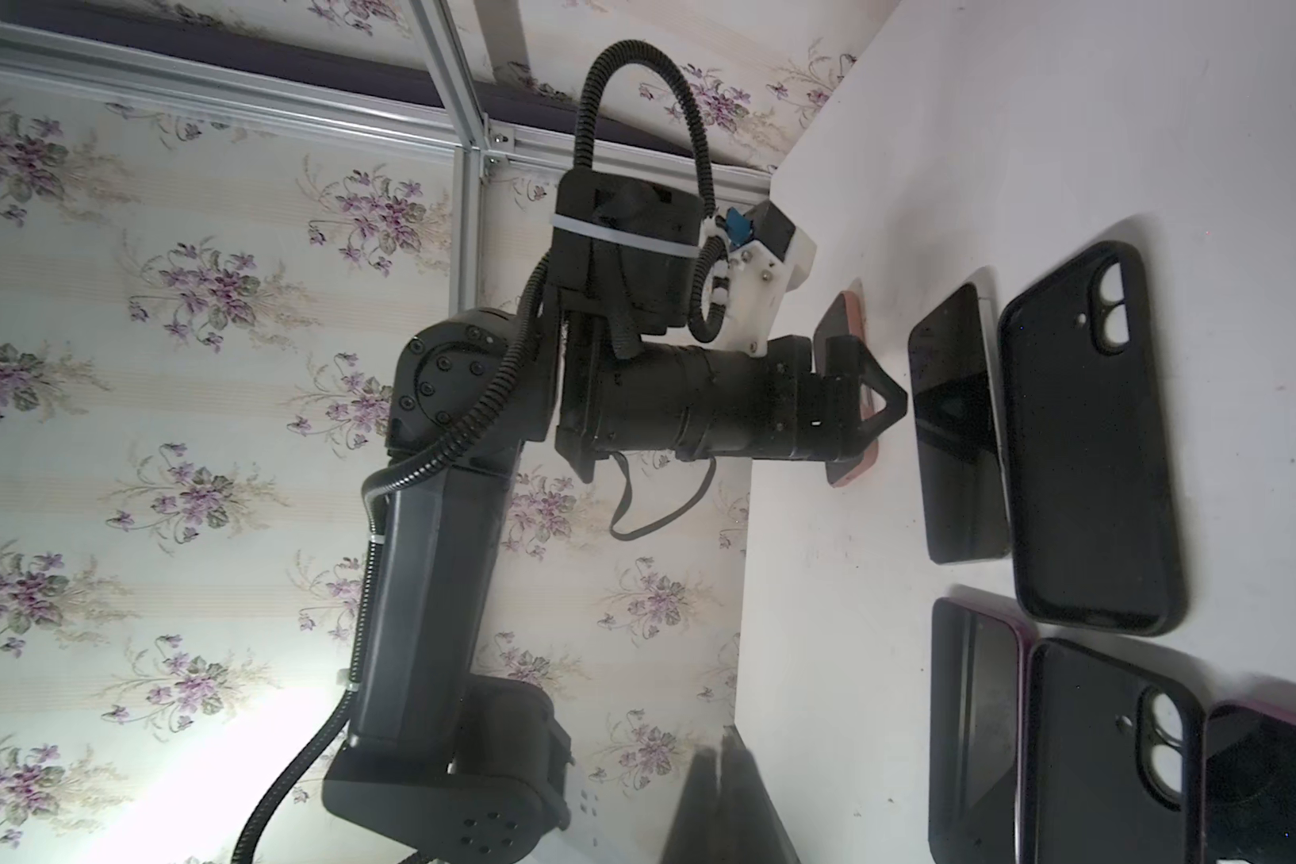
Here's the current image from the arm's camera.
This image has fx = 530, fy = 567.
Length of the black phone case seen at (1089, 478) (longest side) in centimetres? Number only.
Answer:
15.4
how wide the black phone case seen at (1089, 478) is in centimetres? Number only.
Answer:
7.2
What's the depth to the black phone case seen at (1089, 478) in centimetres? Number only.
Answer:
23.2
